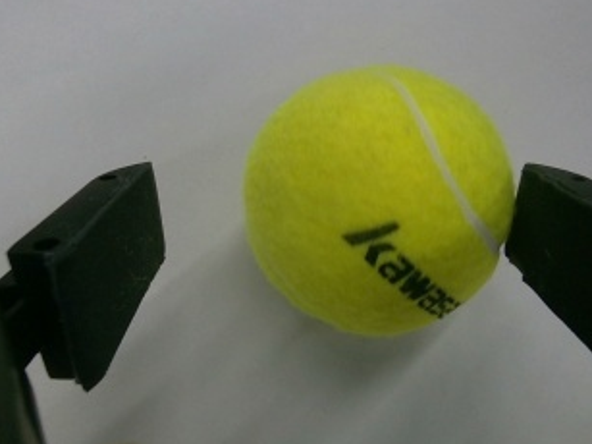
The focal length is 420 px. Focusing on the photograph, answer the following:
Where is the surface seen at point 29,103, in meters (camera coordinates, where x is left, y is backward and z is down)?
(0.093, -0.148, -0.041)

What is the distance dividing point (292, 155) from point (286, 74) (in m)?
0.088

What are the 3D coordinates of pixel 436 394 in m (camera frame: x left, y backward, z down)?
(-0.042, -0.122, 0.051)

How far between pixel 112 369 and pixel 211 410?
0.097 feet

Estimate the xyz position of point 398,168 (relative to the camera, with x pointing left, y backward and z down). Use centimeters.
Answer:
(-2.0, -8.0, -1.0)

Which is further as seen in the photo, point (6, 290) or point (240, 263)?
point (240, 263)

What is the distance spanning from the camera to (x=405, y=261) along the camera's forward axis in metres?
0.083

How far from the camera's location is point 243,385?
118mm

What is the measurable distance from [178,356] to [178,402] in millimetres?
12

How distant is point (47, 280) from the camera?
0.213ft

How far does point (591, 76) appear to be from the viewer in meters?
0.179

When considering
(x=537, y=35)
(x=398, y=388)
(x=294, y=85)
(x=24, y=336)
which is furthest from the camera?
(x=537, y=35)

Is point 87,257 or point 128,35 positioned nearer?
point 87,257

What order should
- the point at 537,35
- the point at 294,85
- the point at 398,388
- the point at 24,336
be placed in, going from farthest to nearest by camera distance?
the point at 537,35 > the point at 294,85 > the point at 398,388 > the point at 24,336

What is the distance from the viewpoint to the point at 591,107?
6.78 inches

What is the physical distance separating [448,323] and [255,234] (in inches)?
2.86

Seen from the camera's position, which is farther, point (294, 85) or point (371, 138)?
point (294, 85)

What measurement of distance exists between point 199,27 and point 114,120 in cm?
5.3

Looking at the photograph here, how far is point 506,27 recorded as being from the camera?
186 mm

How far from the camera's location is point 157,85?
0.511 ft

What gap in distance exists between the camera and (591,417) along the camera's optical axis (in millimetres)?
123

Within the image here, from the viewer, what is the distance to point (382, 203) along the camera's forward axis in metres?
0.080

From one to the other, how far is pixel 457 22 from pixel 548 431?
16.4 cm
